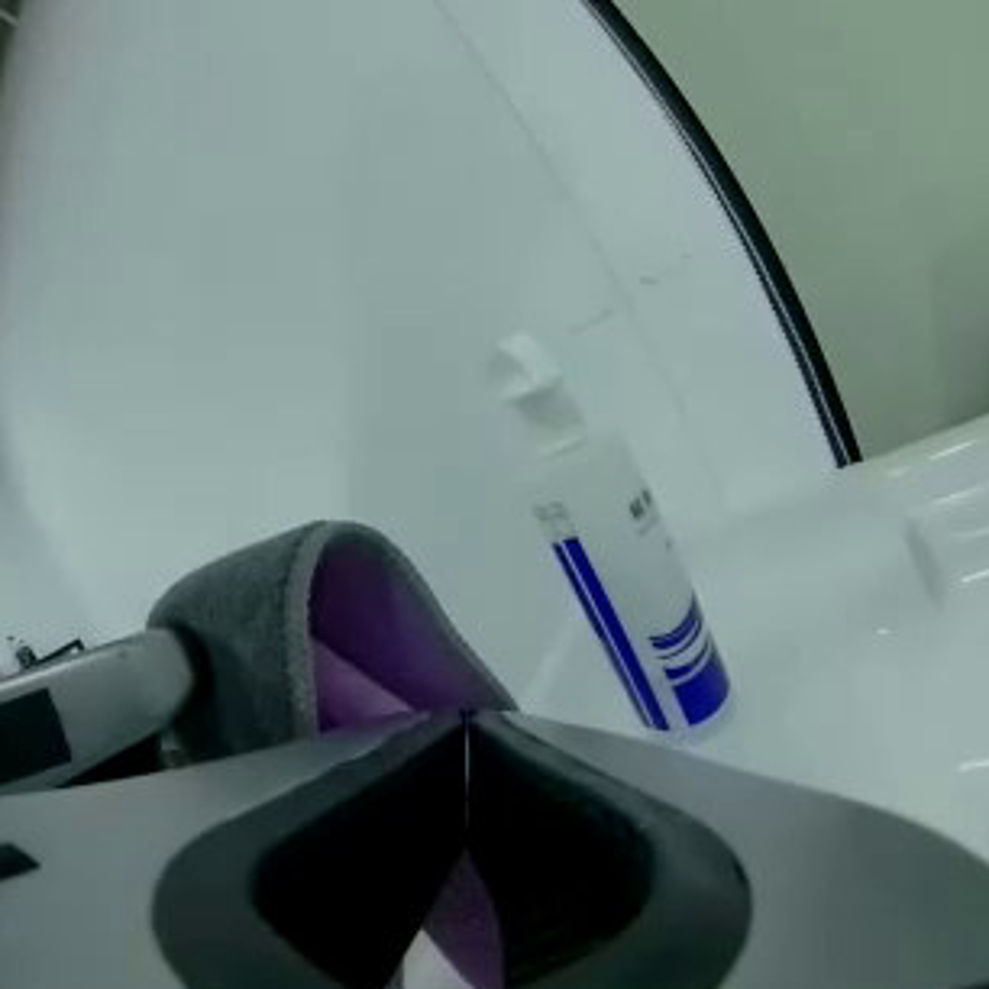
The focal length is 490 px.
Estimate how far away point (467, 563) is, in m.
0.56
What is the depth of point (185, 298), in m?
0.66
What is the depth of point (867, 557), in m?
0.28
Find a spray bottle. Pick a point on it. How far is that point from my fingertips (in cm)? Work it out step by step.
Where the fingertips would meet: at (444, 706), depth ≈ 10.7 cm
Spray bottle: at (618, 580), depth ≈ 22.9 cm
Forward = object depth - fingertip depth = 22.9 - 10.7 = 12.2 cm
Right of the fingertips ≈ 7.7 cm
Down from the fingertips ≈ -0.3 cm
Straight-line distance = sqrt(forward^2 + right^2 + down^2) = sqrt(12.2^2 + 7.7^2 + (-0.3)^2) = 14.4 cm
